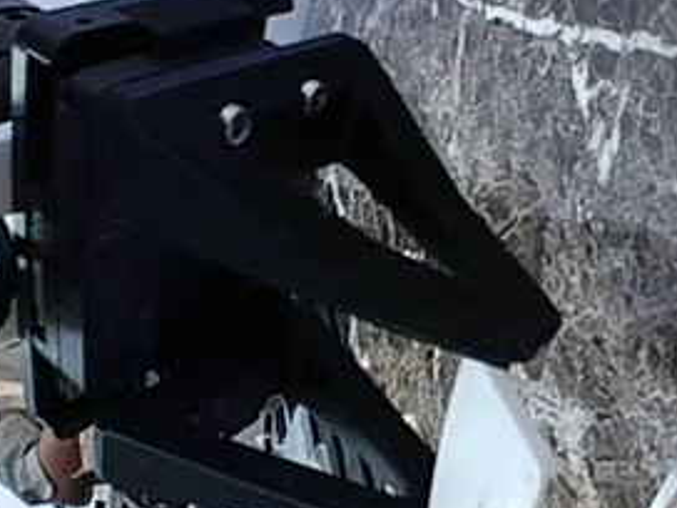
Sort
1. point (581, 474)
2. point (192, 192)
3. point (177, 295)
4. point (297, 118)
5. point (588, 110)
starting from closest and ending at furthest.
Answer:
point (192, 192)
point (297, 118)
point (177, 295)
point (581, 474)
point (588, 110)

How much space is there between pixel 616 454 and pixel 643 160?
0.250 feet

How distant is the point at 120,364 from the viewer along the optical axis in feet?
0.573

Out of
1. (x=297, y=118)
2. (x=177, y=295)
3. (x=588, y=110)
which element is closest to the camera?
(x=297, y=118)

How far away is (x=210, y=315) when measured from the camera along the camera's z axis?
7.47 inches

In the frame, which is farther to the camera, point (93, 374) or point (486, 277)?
point (93, 374)

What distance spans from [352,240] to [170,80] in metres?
0.041

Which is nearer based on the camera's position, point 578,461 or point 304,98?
point 304,98

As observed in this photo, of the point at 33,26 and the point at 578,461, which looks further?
the point at 578,461

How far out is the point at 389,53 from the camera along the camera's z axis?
44.5 cm

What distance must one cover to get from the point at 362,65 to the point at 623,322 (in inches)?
3.85

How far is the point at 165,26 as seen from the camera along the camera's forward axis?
150mm

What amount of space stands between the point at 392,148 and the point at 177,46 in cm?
4.5

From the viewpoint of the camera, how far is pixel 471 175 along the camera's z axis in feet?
1.045

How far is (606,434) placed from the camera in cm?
21.1

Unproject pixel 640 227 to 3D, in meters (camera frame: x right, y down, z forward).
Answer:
(0.077, -0.007, 0.207)

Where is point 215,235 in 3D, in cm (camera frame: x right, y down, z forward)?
(-2.0, -0.3, 13.8)

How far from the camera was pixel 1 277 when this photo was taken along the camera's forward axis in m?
0.160

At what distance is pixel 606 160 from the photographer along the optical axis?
227 mm

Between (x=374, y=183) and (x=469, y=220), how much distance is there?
26 mm

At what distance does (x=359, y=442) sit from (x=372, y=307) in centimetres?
6.0

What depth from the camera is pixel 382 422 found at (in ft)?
0.596

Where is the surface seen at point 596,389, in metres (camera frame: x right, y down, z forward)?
(0.068, 0.036, 0.218)
